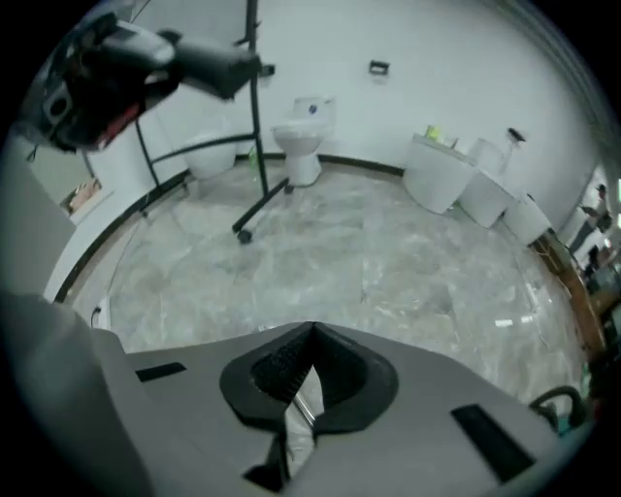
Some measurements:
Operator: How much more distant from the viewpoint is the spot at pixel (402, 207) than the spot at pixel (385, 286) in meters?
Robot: 0.438 m.
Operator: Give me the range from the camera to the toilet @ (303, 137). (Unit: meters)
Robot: 0.782 m.
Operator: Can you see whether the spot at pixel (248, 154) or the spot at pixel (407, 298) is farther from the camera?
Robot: The spot at pixel (248, 154).
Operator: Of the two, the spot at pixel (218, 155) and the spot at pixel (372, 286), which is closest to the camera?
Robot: The spot at pixel (372, 286).
